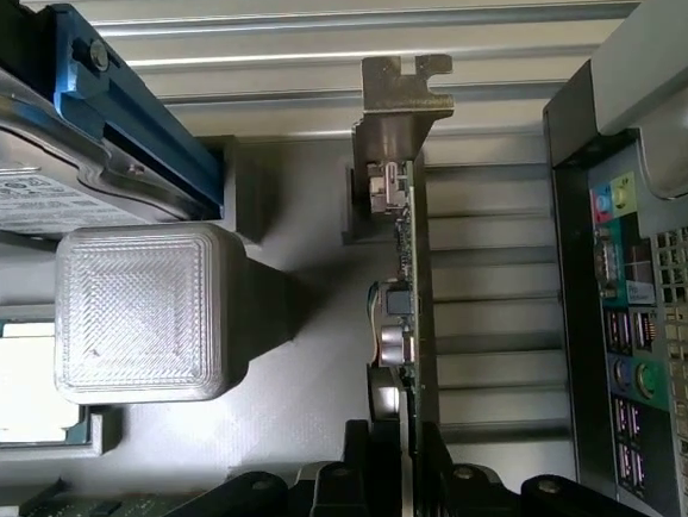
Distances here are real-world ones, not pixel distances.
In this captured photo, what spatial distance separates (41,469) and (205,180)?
150mm

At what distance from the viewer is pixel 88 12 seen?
238 millimetres

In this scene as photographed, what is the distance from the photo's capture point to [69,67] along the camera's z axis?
89 mm

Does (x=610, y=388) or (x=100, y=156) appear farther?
(x=610, y=388)

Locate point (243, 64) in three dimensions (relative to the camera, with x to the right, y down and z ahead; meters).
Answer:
(-0.050, -0.096, 0.232)

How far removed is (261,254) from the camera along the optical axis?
0.710 ft

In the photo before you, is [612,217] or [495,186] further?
[495,186]

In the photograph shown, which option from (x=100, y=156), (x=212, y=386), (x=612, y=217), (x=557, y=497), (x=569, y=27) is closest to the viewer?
(x=212, y=386)

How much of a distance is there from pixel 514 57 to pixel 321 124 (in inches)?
3.95

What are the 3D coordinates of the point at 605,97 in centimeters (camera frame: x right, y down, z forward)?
(9.1, -5.6, 16.0)

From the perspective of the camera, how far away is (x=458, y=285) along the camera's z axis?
8.57 inches

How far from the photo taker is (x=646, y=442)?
0.549 feet

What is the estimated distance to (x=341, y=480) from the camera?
0.10 meters

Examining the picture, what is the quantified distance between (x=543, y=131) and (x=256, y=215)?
0.14 m

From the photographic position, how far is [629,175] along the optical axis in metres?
0.17

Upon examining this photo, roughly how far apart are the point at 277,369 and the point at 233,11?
0.583 feet

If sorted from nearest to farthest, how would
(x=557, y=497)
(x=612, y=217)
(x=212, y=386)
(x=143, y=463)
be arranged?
1. (x=212, y=386)
2. (x=557, y=497)
3. (x=612, y=217)
4. (x=143, y=463)

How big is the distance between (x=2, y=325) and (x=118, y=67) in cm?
15.1

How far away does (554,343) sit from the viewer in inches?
8.37

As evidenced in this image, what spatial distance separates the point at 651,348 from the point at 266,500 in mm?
144

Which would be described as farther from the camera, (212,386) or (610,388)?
(610,388)

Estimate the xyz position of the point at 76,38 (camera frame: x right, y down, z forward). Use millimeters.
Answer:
(-53, -43, 92)

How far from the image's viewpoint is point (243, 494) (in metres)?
0.10
